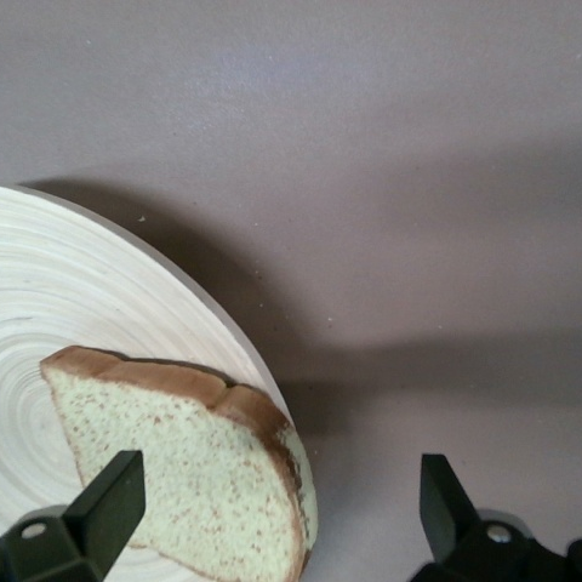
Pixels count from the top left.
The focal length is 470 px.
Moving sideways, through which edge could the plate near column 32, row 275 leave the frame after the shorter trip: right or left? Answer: Left.
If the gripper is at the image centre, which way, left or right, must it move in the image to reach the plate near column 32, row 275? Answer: Left.
